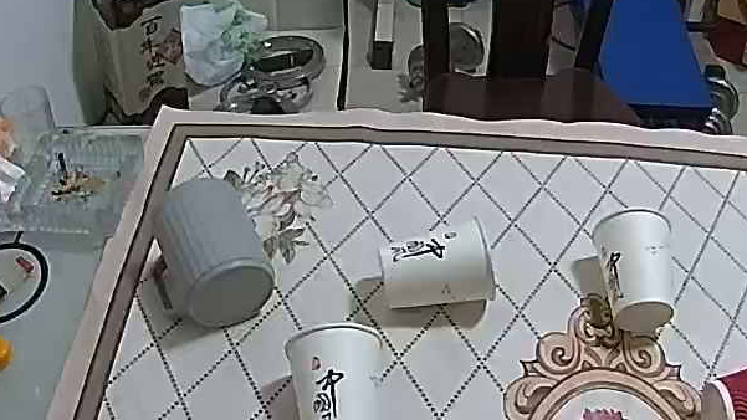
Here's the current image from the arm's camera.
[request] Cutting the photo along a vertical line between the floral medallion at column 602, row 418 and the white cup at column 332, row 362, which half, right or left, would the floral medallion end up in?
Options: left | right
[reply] right
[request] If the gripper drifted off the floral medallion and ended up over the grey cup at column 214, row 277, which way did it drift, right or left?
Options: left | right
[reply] left
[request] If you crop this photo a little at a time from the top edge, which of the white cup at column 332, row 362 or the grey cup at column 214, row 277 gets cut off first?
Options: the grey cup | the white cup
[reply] the grey cup
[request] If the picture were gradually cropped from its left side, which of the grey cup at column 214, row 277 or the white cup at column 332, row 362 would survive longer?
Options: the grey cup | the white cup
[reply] the white cup
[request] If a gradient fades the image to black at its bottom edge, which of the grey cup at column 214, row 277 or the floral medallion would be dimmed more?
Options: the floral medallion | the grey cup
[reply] the floral medallion
